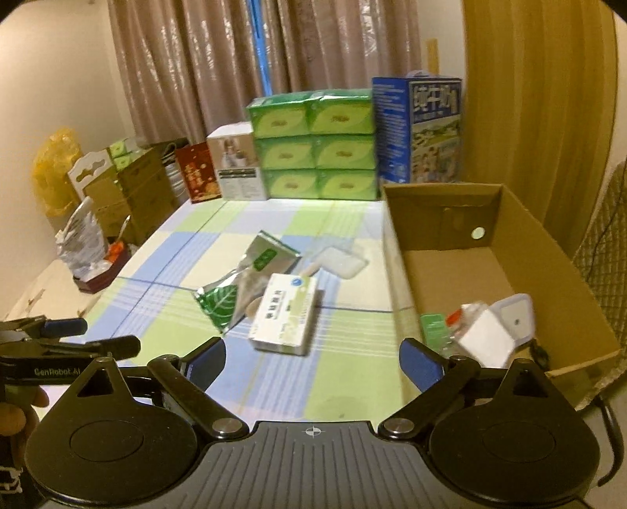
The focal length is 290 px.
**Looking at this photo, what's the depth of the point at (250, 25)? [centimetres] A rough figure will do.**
~106cm.

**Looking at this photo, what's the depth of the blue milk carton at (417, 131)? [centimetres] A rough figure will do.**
~51cm.

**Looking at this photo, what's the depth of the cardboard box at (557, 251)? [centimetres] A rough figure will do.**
~26cm.

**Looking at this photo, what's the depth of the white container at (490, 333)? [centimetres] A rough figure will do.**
~25cm.

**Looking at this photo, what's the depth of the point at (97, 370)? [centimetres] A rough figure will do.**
~7cm.

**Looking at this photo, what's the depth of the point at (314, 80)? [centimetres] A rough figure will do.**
~127cm.

